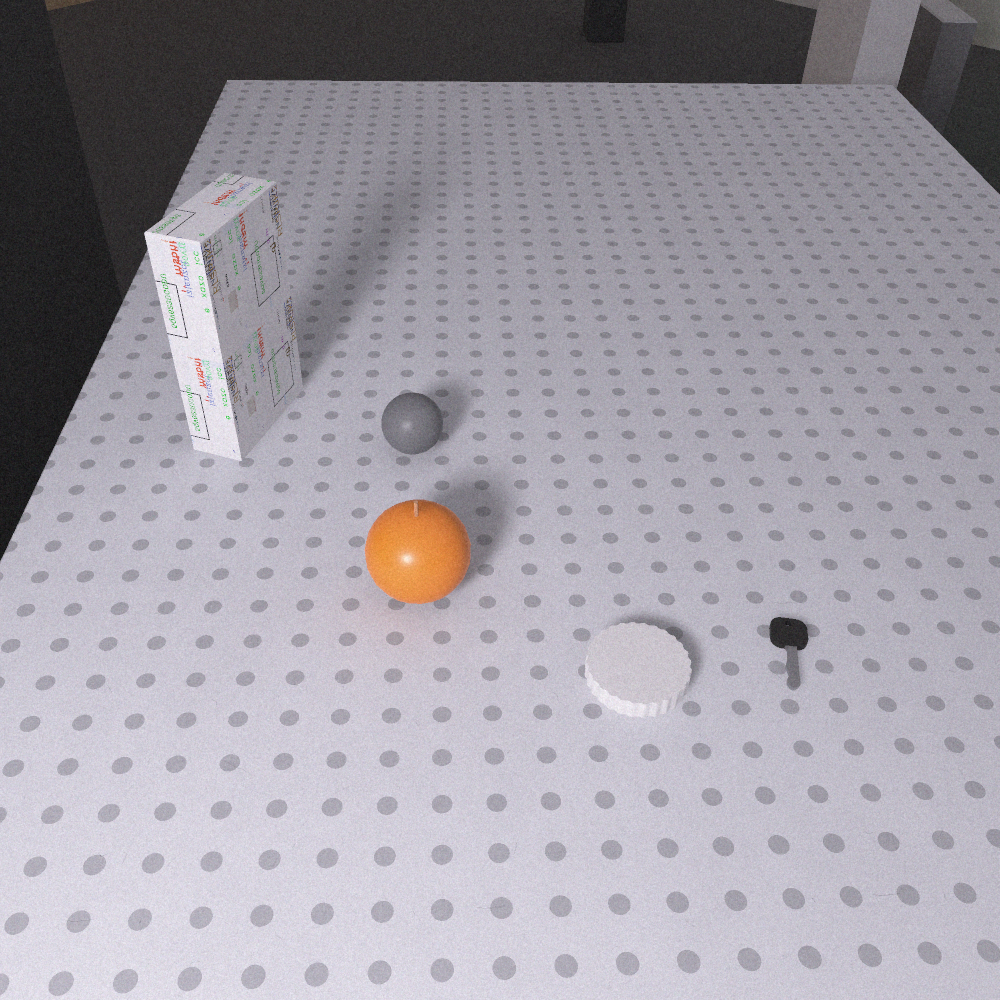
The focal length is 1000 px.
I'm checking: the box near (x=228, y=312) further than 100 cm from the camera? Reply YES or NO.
NO.

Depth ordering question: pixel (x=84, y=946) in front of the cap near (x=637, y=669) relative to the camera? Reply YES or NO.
YES.

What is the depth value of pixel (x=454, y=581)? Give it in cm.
Approximately 57 cm.

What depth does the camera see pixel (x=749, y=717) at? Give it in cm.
Approximately 54 cm.

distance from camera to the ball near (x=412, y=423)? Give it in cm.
Approximately 67 cm.

